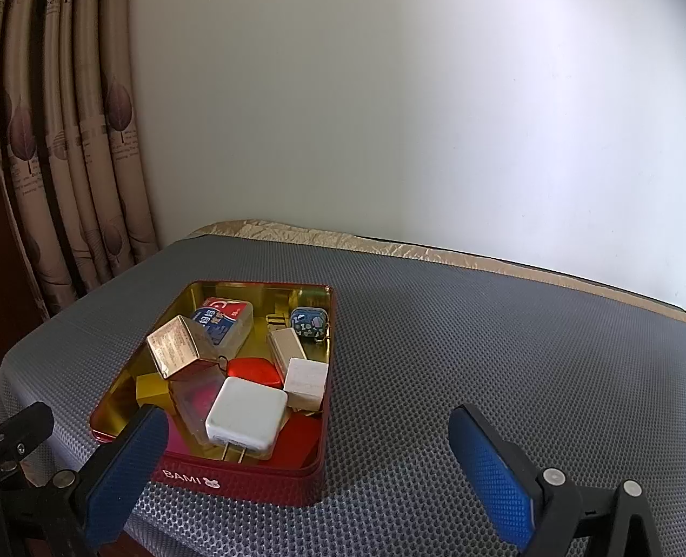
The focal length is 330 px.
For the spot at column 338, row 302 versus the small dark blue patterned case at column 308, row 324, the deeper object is the spot at column 338, row 302.
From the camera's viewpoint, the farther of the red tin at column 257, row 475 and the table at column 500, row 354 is the table.
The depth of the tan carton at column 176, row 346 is 236 millimeters.
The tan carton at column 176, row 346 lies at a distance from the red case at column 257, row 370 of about 73 millimeters.
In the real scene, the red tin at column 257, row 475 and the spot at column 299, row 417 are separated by 68 millimeters, point to point.
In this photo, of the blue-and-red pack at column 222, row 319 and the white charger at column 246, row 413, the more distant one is the blue-and-red pack.
